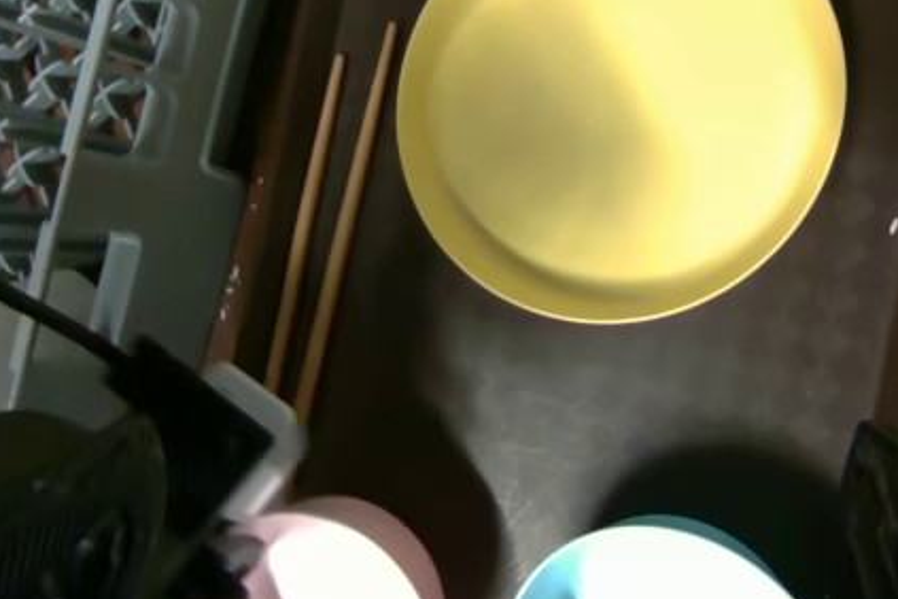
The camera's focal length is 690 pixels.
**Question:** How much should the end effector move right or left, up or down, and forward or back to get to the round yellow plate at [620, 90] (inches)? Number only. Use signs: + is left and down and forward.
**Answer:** -2.1, 0.0, 8.9

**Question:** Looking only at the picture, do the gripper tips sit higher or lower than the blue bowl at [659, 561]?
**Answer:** higher

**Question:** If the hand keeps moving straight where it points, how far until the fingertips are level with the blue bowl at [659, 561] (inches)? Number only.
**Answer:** 4.7

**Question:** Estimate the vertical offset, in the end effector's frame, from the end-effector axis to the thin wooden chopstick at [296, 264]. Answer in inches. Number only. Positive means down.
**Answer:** 3.7

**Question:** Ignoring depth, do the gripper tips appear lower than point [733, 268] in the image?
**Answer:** yes

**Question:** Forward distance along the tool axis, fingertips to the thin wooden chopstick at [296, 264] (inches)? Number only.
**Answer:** 9.5

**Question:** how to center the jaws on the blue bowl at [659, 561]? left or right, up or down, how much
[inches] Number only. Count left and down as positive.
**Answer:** -2.5, 6.4

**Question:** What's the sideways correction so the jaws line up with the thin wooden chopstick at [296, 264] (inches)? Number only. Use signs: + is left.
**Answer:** 4.1

